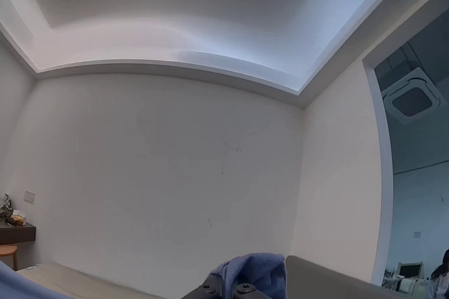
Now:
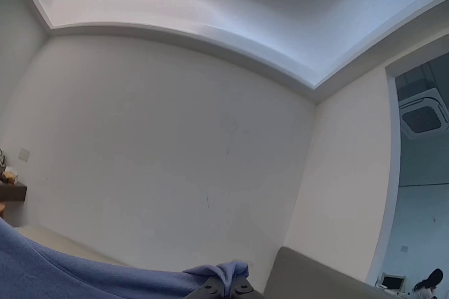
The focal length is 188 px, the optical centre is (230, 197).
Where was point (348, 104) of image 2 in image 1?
[333, 104]
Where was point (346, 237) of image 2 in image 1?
[347, 239]
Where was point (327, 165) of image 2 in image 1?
[320, 169]
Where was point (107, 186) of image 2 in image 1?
[111, 218]
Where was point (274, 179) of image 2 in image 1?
[271, 190]
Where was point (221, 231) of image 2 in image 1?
[226, 248]
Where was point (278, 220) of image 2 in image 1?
[281, 230]
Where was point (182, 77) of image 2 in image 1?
[169, 105]
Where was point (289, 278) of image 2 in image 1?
[298, 286]
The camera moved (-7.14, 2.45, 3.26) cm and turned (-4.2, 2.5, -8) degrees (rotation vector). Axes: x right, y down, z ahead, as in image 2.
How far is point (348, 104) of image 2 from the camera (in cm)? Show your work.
Same point in image 1: (333, 104)
Lens distortion: too large to triangulate
Estimated depth ≈ 111.6 cm
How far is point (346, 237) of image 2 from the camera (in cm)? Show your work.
Same point in image 1: (347, 239)
Lens distortion: too large to triangulate
Estimated depth ≈ 88.4 cm
